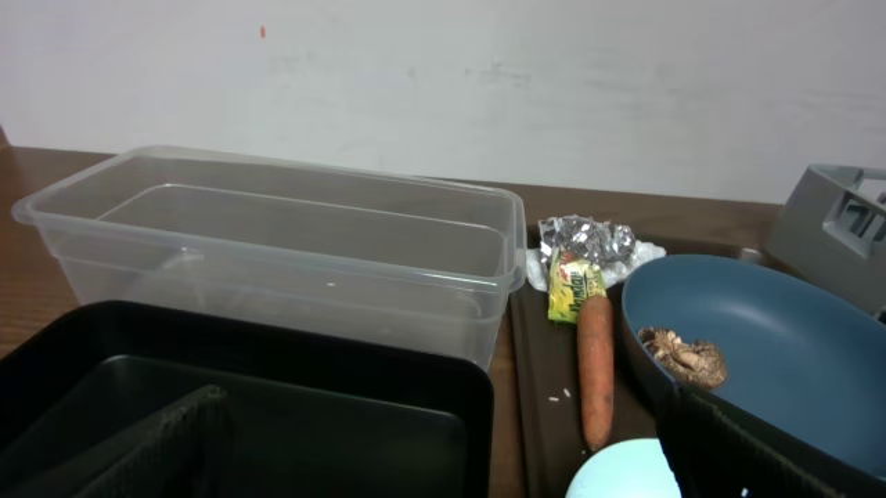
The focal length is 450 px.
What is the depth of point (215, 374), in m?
0.294
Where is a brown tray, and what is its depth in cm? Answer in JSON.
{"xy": [555, 450], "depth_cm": 26.9}
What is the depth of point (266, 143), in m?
0.593
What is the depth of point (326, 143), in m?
0.593
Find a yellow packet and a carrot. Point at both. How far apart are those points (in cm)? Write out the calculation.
Yellow packet: pixel (576, 275), depth ≈ 39.8 cm
Carrot: pixel (595, 316), depth ≈ 34.0 cm
Offset in the image plane ≈ 2.7 cm
Depth offset = 39.8 - 34.0 = 5.8 cm
Straight-line distance = sqrt(offset in the image plane^2 + depth offset^2) = sqrt(2.7^2 + 5.8^2) = 6.4 cm
